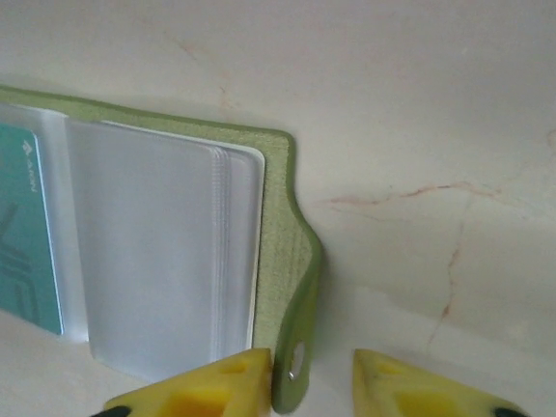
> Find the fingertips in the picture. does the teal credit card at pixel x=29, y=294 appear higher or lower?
higher
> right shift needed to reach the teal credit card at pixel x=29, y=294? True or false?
false
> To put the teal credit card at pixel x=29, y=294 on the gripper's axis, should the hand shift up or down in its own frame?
down
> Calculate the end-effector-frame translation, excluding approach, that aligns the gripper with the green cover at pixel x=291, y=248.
left 0.7 cm / up 1.5 cm
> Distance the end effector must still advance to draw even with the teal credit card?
6.0 cm
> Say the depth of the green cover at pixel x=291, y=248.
11.6 cm
